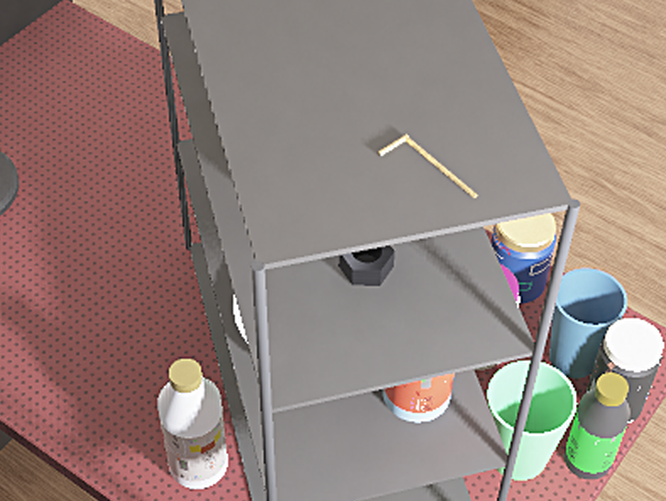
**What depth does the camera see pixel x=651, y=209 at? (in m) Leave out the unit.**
2.5

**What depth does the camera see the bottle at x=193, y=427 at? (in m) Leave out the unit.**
1.2

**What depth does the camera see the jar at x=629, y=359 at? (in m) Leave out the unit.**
1.2

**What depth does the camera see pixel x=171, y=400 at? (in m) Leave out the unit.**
1.2

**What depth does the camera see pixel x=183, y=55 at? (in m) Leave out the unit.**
1.2

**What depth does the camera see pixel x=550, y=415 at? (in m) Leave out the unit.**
1.3

